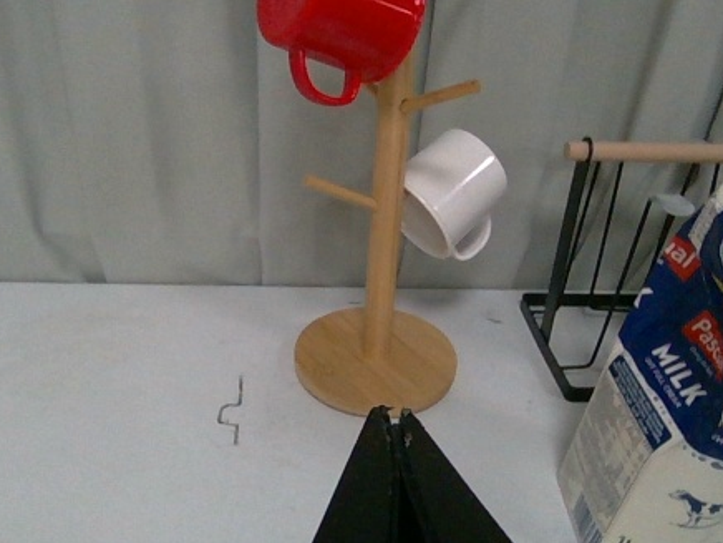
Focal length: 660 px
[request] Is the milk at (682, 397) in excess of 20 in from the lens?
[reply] Nope.
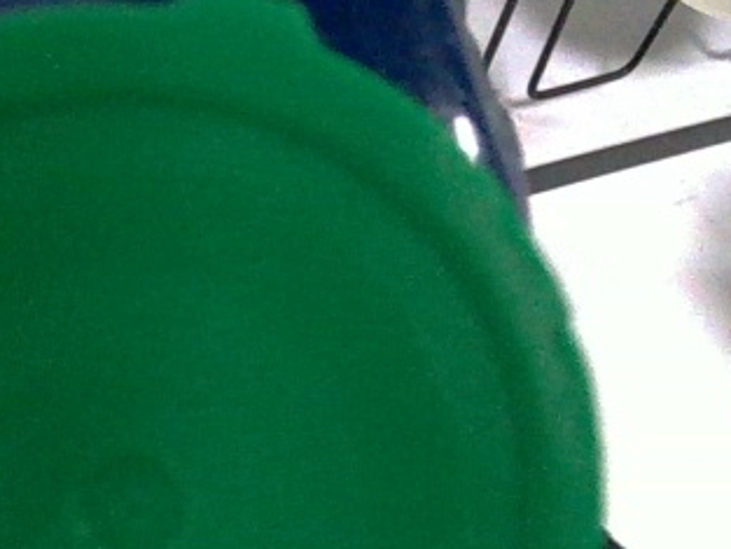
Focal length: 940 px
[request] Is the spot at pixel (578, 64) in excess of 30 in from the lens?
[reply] Nope.
